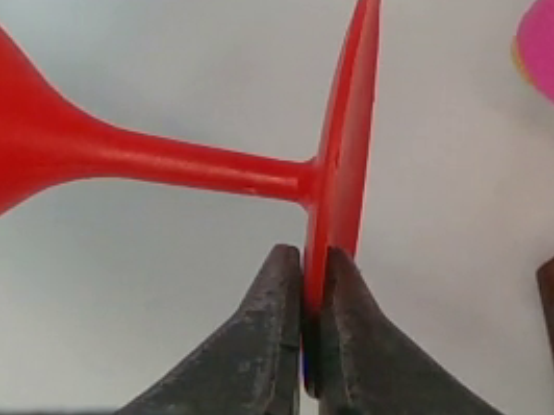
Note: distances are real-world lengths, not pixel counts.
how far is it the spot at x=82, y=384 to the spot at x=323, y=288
27.5 centimeters

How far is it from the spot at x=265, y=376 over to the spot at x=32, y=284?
32.5 centimeters

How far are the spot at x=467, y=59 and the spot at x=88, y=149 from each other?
41.9 centimeters

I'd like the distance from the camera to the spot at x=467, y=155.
48.3 centimeters

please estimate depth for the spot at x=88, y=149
15.1 centimeters

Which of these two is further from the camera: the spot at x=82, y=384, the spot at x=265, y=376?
The spot at x=82, y=384

